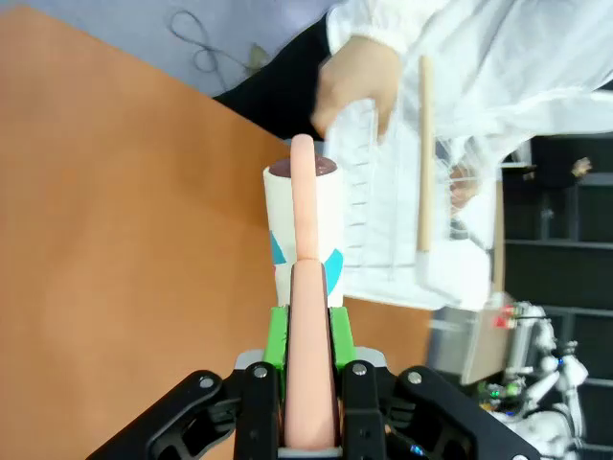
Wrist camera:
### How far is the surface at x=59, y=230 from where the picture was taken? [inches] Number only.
12.5

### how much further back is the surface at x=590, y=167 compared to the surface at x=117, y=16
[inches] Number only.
92.3

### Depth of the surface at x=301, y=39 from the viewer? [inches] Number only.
22.9

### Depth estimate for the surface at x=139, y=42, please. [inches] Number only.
41.9

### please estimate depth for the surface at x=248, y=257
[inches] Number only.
20.4

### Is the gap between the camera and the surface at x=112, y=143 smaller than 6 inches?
no

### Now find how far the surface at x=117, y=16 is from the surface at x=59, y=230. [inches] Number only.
44.4

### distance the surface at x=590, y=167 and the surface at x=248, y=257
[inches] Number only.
186.9

